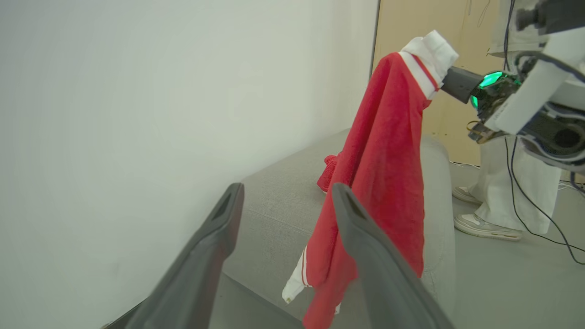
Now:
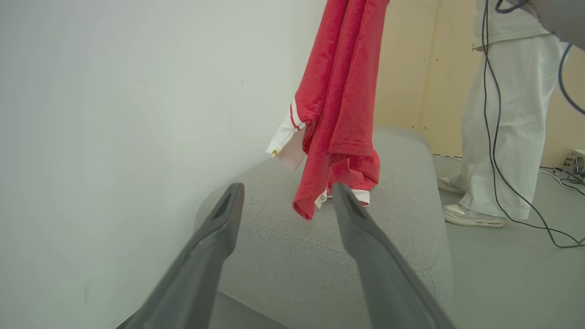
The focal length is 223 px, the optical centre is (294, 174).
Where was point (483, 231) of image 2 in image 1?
[497, 243]
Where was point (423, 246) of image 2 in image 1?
[426, 249]
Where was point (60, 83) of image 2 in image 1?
[105, 82]
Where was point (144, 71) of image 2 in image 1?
[177, 73]
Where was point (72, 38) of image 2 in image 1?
[117, 43]
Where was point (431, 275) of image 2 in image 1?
[432, 276]
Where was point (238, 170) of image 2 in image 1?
[255, 167]
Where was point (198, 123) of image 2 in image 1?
[221, 122]
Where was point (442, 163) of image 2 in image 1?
[461, 172]
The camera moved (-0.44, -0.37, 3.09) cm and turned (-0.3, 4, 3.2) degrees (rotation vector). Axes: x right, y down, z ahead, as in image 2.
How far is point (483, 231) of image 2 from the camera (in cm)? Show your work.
Match in image 1: (497, 243)
Lens distortion: too large to triangulate
Depth by eye ≈ 85.7 cm
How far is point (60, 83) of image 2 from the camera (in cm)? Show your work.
Match in image 1: (105, 82)
Lens distortion: too large to triangulate
Depth by eye ≈ 33.3 cm
